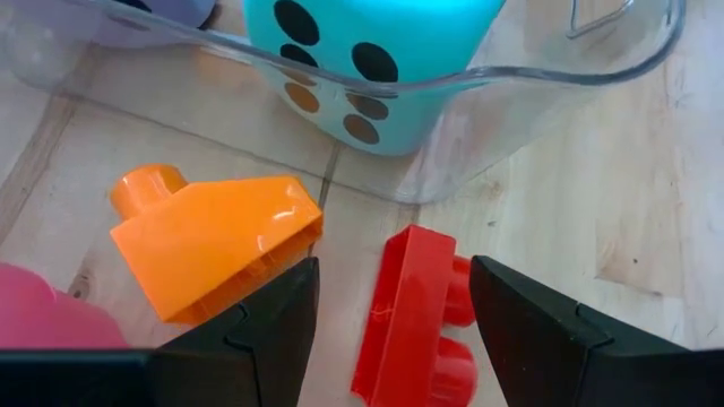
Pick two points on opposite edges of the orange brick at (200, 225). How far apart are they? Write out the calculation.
True size ≈ 5.8 cm
Opposite edges: (131, 269), (280, 176)
Size in the image = √((280 - 131)² + (269 - 176)²) = 176 px
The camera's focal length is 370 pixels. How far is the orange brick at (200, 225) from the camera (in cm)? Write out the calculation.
Depth = focal length × true size / size in the image = 370 × 5.8 / 176 = 12.2 cm
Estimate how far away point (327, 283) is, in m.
0.15
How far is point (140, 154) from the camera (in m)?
0.16
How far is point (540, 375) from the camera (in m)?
0.07
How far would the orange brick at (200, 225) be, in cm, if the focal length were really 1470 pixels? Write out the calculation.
Depth = focal length × true size / size in the image = 1470 × 5.8 / 176 = 48.4 cm
